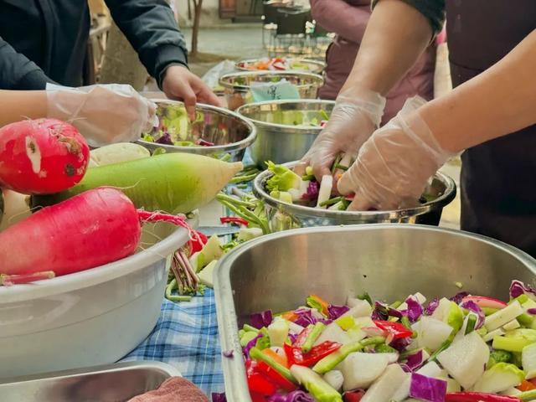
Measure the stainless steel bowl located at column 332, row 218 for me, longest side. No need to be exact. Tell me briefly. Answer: Approximately 230 mm.
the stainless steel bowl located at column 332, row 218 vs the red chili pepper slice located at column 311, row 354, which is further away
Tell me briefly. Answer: Farther: the stainless steel bowl
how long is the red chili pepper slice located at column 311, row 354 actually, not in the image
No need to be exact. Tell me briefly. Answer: Roughly 53 mm.
